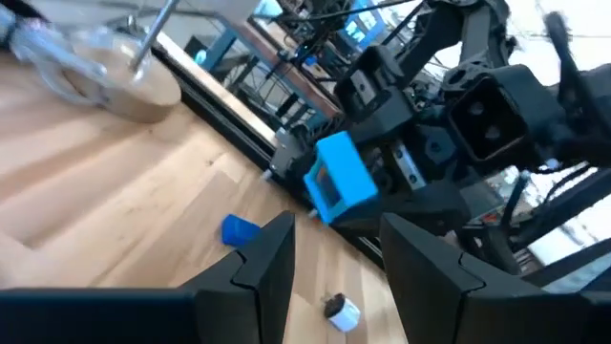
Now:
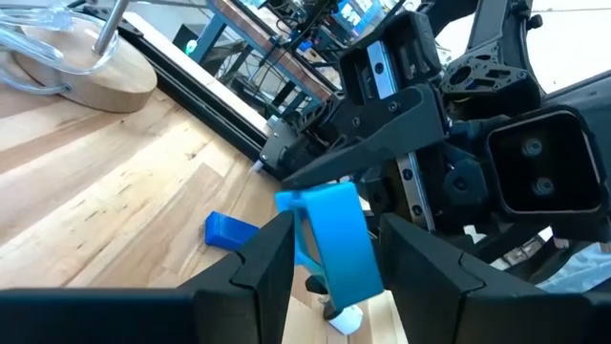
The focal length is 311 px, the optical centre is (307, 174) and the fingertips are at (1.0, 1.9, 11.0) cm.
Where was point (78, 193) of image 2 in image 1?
[116, 193]
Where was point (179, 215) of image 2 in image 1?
[200, 216]
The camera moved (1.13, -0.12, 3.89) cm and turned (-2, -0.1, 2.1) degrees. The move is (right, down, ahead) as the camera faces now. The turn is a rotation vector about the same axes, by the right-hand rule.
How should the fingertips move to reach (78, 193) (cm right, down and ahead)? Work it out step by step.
Same point in image 1: (116, 193)
Lens distortion: small
Without the rotation = (116, 193) rotated by (2, 0.1, -2.1) degrees = (118, 189)
Disparity in x = 118 − 78 = 40 px
Pixels from centre = 118 − 307 = -189 px
Depth = (focal length × move right − pixels from centre × move ahead) / disparity = (311 × 1.13 − (-189) × 3.89) / 40 = (351.43 − (-735.21)) / 40 = 1086.64 / 40 = 27.2 cm
Right of the camera ≈ -20.3 cm
Down from the camera ≈ 1.7 cm
From the fingertips = (right, down, depth) − fingertips = (-20.3, 1.7, 27.2) − (1.0, 1.9, 11.0) = (-21.3, -0.2, 16.2) cm
If I closed now, would that point be between the fingertips? no
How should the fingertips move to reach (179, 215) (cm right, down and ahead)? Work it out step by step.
Same point in image 1: (200, 216)
Lens distortion: small
Without the rotation = (200, 216) rotated by (2, 0.1, -2.1) degrees = (202, 209)
Disparity in x = 202 − 179 = 23 px
Pixels from centre = 202 − 307 = -105 px
Depth = (focal length × move right − pixels from centre × move ahead) / disparity = (311 × 1.13 − (-105) × 3.89) / 23 = (351.43 − (-408.45)) / 23 = 759.88 / 23 = 33.0 cm
Right of the camera = (x − centre x) × depth / focal length = (179 − 307) × 33.0 / 311 = -13.6 cm
Down from the camera = (y − centre y) × depth / focal length = (215 − 174) × 33.0 / 311 = 4.4 cm
From the fingertips = (right, down, depth) − fingertips = (-13.6, 4.4, 33.0) − (1.0, 1.9, 11.0) = (-14.6, 2.5, 22.0) cm
If I closed now, would that point be between the fingertips? no
